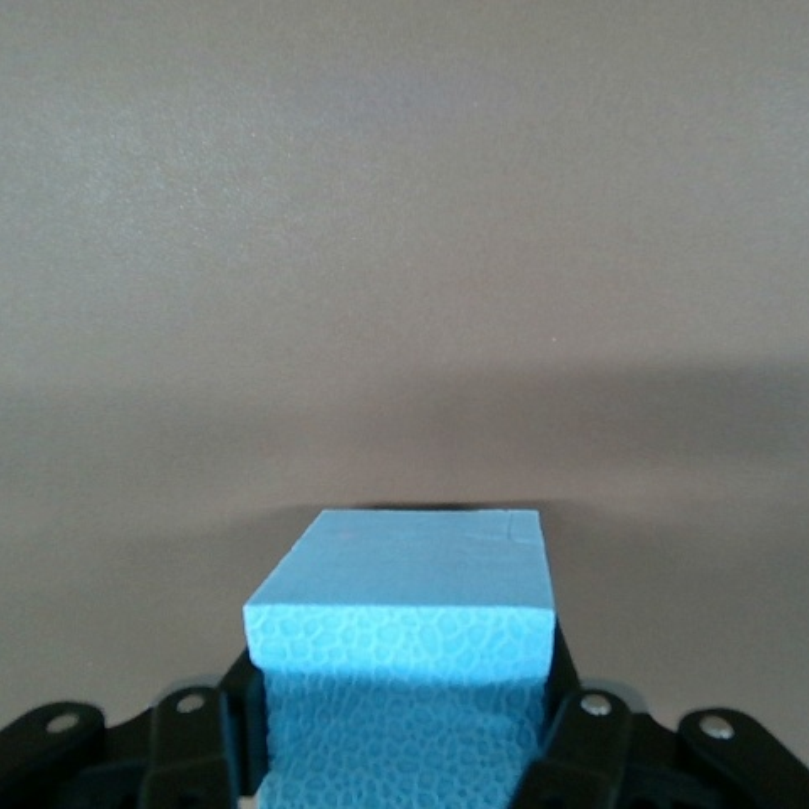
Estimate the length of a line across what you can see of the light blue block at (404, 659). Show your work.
Physical size ≈ 5.9 cm
Edges: (253, 659), (550, 659)
Size in the image = 550 − 253 = 297 px
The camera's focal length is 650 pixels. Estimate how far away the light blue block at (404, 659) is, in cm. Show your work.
Depth = focal length × physical size ÷ size in the image = 650 × 5.9 ÷ 297 = 12.9 cm
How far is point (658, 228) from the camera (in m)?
0.184
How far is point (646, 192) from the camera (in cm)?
18.3
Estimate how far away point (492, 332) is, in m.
0.189
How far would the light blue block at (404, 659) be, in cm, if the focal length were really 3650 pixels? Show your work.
Depth = focal length × physical size ÷ size in the image = 3650 × 5.9 ÷ 297 = 72.5 cm
